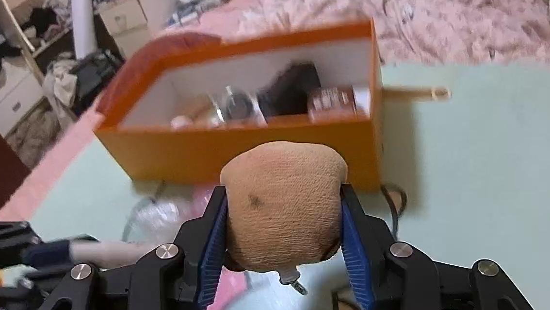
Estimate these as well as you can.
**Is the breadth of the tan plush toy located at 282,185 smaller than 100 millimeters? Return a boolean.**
True

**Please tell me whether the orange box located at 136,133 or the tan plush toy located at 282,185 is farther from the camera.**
The orange box is further.

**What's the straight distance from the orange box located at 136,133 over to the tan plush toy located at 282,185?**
161 millimeters or so.

